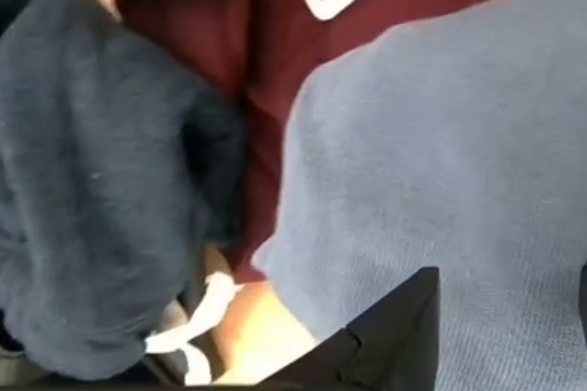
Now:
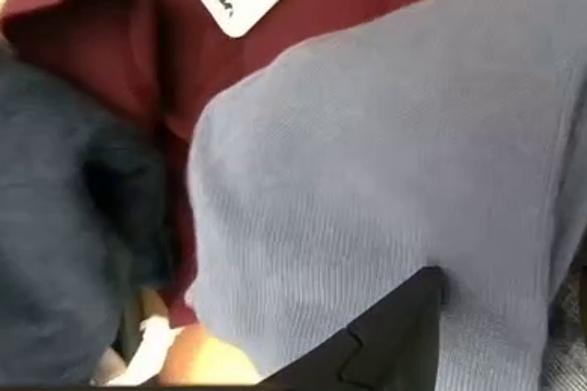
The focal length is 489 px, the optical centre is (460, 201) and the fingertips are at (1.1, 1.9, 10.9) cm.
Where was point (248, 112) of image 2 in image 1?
[344, 88]
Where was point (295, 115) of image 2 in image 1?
[388, 92]
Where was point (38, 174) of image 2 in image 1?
[145, 131]
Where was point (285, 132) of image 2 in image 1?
[379, 107]
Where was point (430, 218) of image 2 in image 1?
[508, 194]
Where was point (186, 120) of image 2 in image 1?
[267, 92]
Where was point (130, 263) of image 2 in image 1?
[208, 220]
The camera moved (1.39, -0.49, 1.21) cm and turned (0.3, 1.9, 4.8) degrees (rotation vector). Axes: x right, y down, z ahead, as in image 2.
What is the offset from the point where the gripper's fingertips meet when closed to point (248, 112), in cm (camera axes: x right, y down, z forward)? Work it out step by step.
Same point in image 1: (344, 88)
Lens distortion: small
Corrected for the turn = (344, 88) rotated by (-0.3, -1.9, -4.8) degrees = (318, 101)
Shift in x = 318 - 248 = 70 px
Pixels from centre = 318 - 460 = -142 px
Depth = (focal length × move right - pixels from centre × move ahead) / shift = (489 × 1.39 - (-142) × 1.21) / 70 = (679.71 - (-171.82)) / 70 = 851.53 / 70 = 12.2 cm
Right of the camera = (x - centre x) × depth / focal length = (248 - 460) × 12.2 / 489 = -5.3 cm
Down from the camera = (y - centre y) × depth / focal length = (112 - 201) × 12.2 / 489 = -2.2 cm
Offset = (right, down, depth) - fingertips = (-5.3, -2.2, 12.2) - (1.1, 1.9, 10.9) = (-6.4, -4.1, 1.3) cm
Between the fingers? no
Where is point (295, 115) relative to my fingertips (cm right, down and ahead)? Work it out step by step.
Same point in image 1: (388, 92)
Lens distortion: small
Corrected for the turn = (388, 92) rotated by (-0.3, -1.9, -4.8) degrees = (363, 101)
Shift in x = 363 - 295 = 68 px
Pixels from centre = 363 - 460 = -97 px
Depth = (focal length × move right - pixels from centre × move ahead) / shift = (489 × 1.39 - (-97) × 1.21) / 68 = (679.71 - (-117.37)) / 68 = 797.08 / 68 = 11.7 cm
Right of the camera = (x - centre x) × depth / focal length = (295 - 460) × 11.7 / 489 = -3.9 cm
Down from the camera = (y - centre y) × depth / focal length = (115 - 201) × 11.7 / 489 = -2.1 cm
Offset = (right, down, depth) - fingertips = (-3.9, -2.1, 11.7) - (1.1, 1.9, 10.9) = (-5.0, -4.0, 0.8) cm
Between the fingers? no
